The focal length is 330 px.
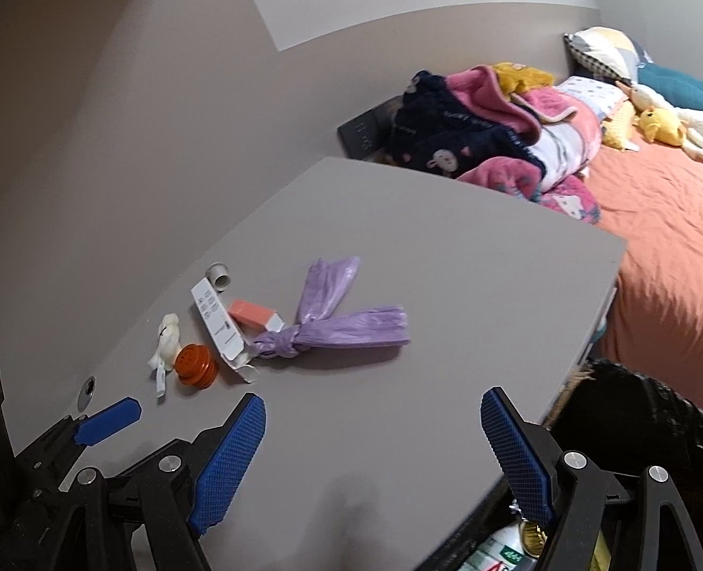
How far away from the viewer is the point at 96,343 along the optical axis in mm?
404

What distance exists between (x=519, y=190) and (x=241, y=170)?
0.423m

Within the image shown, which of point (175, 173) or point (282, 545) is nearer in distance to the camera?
point (282, 545)

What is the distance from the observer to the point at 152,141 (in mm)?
363

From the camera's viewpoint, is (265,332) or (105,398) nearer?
(265,332)

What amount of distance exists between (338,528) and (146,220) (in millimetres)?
458

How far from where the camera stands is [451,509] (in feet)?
0.503

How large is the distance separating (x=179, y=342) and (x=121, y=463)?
17.2cm

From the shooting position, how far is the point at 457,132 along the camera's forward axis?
18.39 inches

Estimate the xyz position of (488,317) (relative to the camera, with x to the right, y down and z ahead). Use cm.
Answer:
(10.6, 2.4, 23.4)

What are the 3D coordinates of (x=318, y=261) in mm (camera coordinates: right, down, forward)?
(-35, -25, 343)

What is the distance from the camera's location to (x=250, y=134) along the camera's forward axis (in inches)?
17.95

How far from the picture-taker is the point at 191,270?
0.463 meters

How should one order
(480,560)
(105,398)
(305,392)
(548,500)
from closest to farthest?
(548,500)
(305,392)
(480,560)
(105,398)

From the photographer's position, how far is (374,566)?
0.467ft

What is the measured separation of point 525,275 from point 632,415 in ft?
0.672

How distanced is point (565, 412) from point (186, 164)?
0.595 metres

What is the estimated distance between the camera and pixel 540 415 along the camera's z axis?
17.1cm

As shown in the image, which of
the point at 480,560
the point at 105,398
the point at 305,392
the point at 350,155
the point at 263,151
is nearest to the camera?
the point at 305,392

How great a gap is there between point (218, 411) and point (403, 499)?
0.184 metres

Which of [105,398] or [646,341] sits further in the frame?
[646,341]

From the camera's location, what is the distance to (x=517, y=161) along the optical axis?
0.398m

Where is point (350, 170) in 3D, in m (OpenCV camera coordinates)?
(-0.003, -0.180, 0.485)
